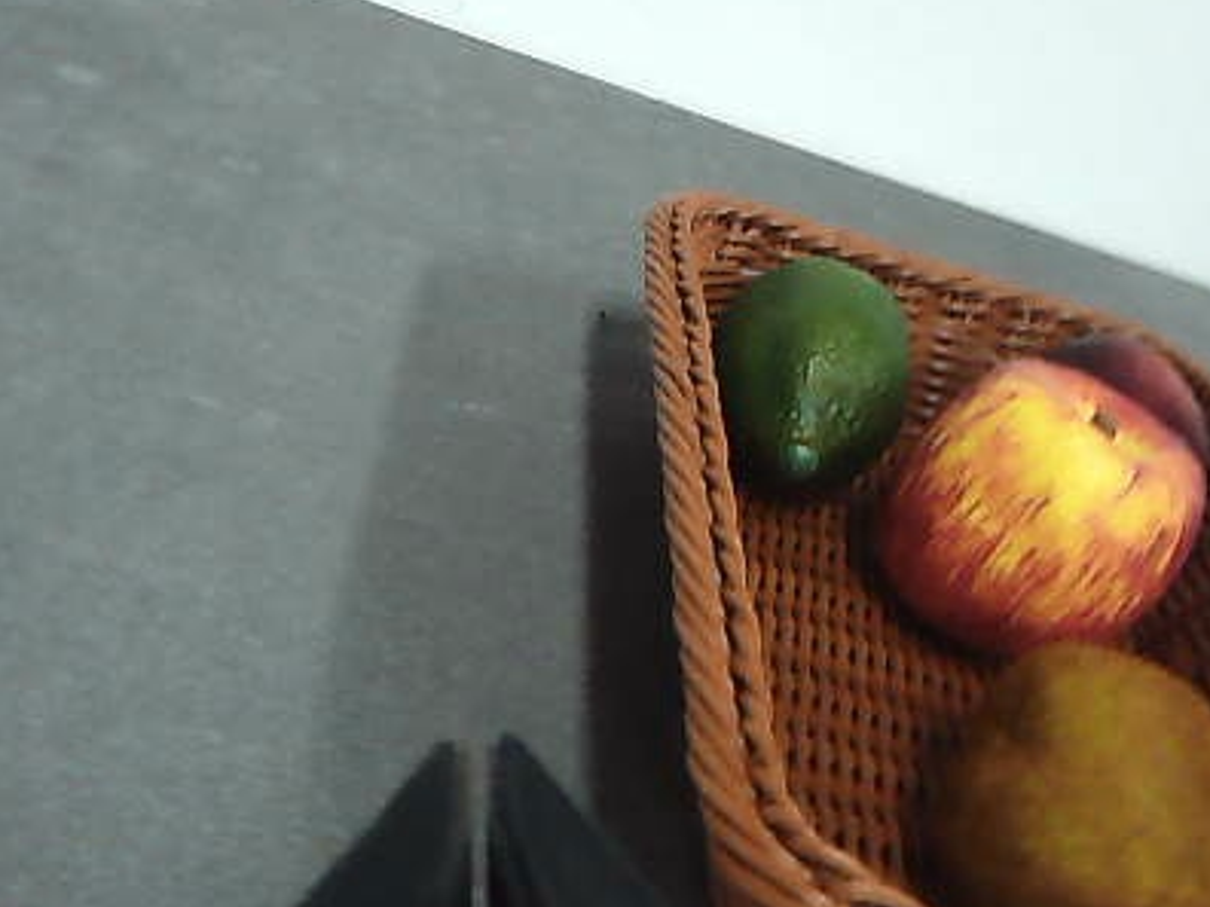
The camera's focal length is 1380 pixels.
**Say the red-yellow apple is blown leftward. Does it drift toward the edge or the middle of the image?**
The middle.

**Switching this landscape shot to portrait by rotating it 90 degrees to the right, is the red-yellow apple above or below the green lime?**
Below.

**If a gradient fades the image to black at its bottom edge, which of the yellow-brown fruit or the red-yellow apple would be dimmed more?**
The yellow-brown fruit.

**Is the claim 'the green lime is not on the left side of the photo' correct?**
Yes.

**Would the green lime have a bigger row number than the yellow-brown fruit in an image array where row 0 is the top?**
No.

